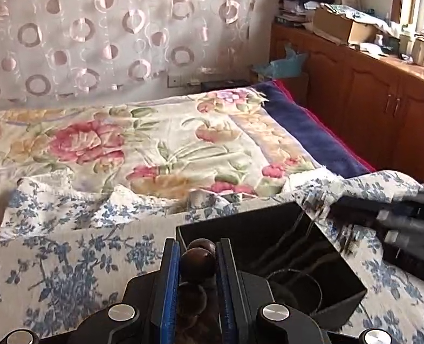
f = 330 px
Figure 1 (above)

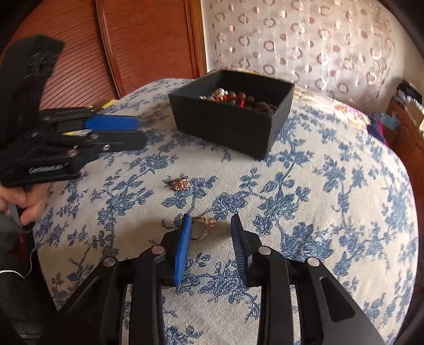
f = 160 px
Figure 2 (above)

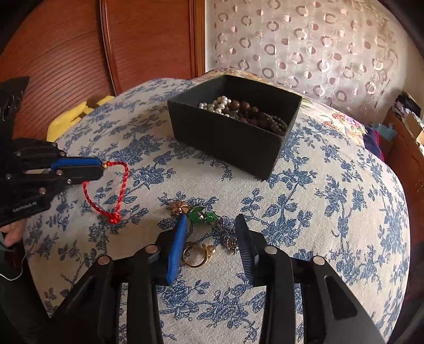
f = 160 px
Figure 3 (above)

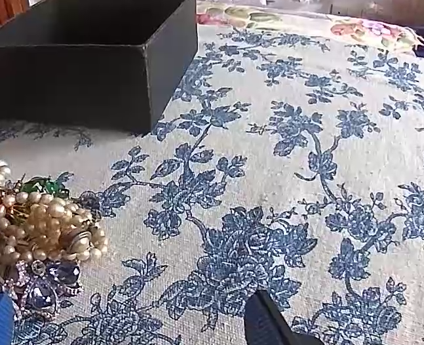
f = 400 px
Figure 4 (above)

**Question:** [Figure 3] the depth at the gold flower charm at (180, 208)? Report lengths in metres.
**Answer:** 0.138

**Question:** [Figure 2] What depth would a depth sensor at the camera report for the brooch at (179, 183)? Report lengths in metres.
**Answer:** 0.156

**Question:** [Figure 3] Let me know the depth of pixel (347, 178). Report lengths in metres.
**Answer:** 0.163

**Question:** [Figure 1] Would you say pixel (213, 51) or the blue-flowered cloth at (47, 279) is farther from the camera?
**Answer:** pixel (213, 51)

